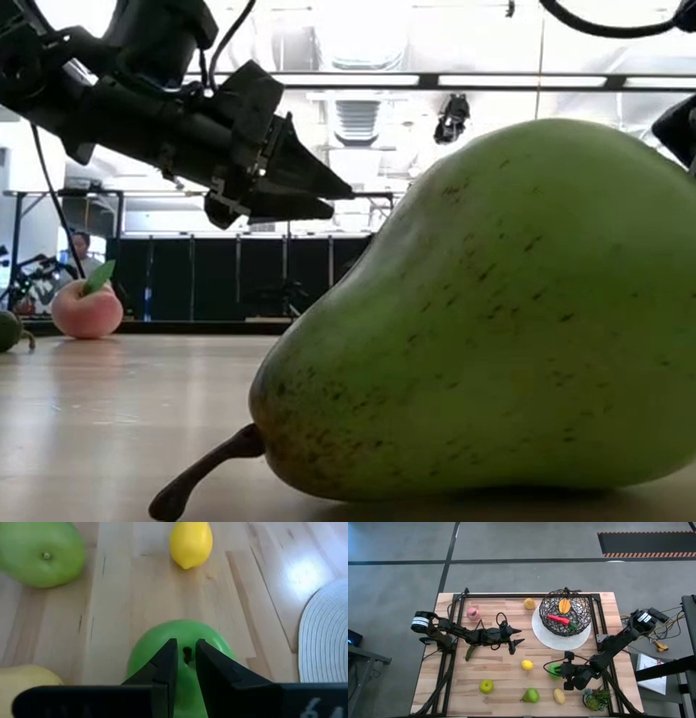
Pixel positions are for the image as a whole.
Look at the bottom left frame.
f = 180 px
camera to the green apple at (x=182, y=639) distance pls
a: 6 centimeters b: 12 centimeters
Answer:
b
